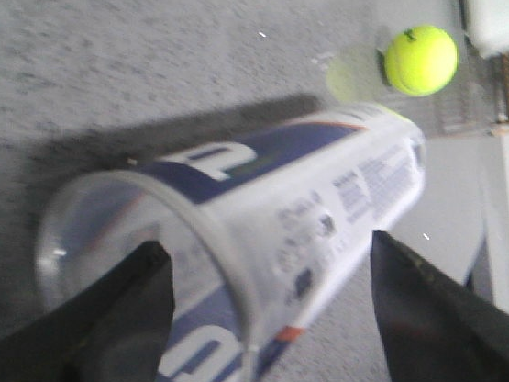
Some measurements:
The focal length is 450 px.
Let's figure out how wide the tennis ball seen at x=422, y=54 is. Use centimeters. 6.1
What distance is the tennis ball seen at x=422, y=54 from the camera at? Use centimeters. 38.2
